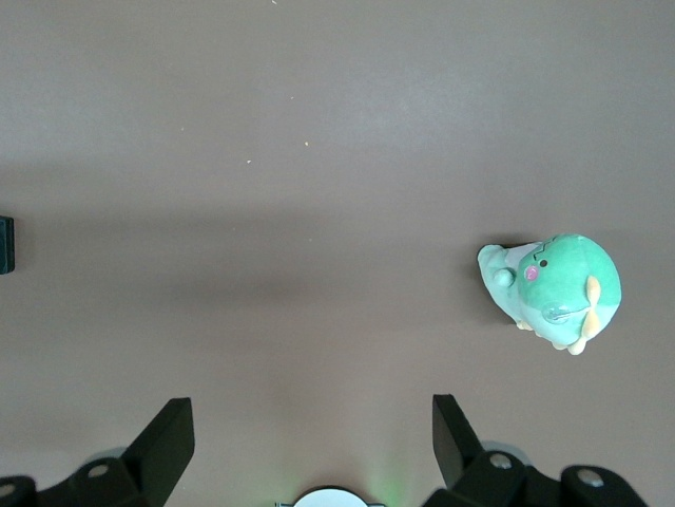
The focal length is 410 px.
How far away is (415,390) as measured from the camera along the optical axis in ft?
2.104

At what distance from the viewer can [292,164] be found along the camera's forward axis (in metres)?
0.560

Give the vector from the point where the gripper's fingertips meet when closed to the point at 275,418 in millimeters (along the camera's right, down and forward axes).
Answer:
(-93, 204, 492)

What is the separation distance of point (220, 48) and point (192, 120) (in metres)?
0.101

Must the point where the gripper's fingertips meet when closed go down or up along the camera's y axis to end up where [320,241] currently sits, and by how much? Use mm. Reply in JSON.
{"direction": "up", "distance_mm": 79}

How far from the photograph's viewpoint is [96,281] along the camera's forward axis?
603 mm

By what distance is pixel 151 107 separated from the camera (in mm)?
544

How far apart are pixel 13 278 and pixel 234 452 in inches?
17.09

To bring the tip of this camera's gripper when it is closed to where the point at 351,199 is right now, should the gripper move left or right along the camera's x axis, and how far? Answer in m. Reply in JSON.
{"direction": "right", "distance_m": 0.027}

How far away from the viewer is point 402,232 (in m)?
0.581

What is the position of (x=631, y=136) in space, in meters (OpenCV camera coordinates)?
(0.393, -0.160, 0.546)

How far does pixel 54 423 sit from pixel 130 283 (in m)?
0.284

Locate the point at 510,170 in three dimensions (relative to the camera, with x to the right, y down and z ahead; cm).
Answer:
(23.5, -11.6, 55.9)

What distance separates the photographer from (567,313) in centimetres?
42.6

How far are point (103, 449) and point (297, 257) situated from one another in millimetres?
468

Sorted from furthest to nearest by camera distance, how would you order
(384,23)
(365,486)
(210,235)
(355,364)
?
(365,486)
(355,364)
(210,235)
(384,23)

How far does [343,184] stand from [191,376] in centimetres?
38.1

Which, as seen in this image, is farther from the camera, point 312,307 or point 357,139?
point 312,307

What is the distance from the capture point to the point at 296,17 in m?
0.516

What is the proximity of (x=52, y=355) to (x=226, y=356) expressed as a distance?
10.80 inches

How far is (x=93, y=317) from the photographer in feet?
2.024

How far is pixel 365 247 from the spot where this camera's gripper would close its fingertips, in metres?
0.431

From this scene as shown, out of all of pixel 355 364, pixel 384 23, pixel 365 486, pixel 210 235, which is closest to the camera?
pixel 384 23

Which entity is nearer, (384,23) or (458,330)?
(384,23)

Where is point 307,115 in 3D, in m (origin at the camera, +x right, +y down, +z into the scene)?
(-0.044, -0.186, 0.545)

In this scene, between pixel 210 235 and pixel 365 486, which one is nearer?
pixel 210 235

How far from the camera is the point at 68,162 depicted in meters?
0.562
